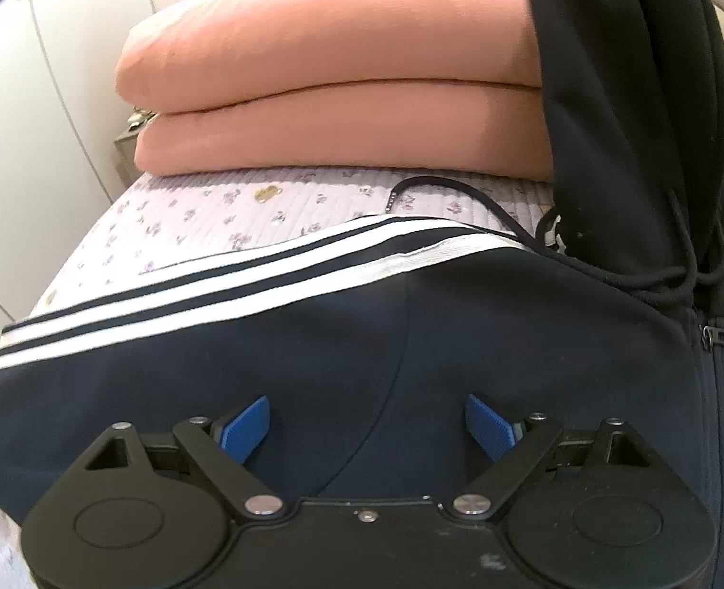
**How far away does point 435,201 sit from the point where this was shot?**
0.264 meters

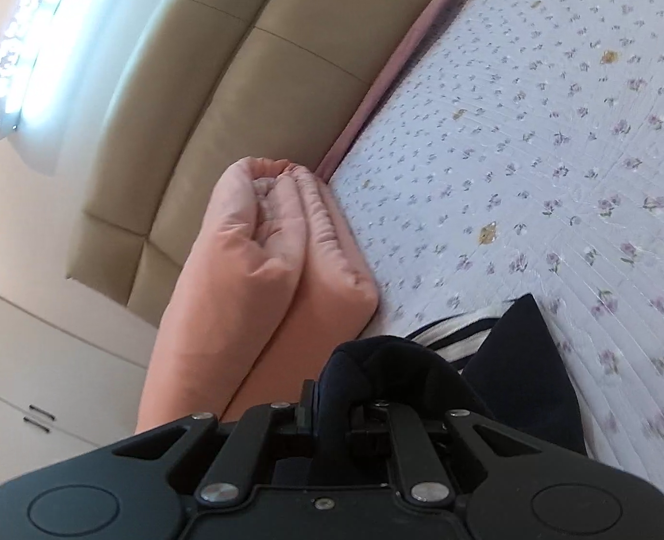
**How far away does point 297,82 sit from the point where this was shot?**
0.720 meters

